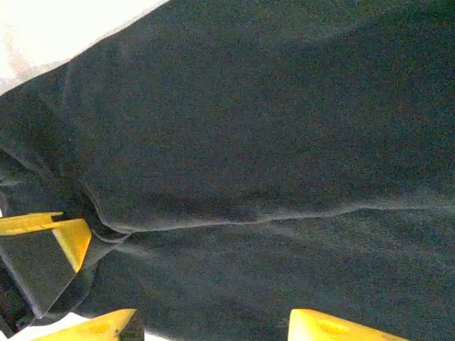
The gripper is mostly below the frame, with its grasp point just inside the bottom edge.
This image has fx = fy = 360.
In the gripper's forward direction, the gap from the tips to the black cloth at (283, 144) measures 10 cm.
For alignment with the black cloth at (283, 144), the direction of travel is right.
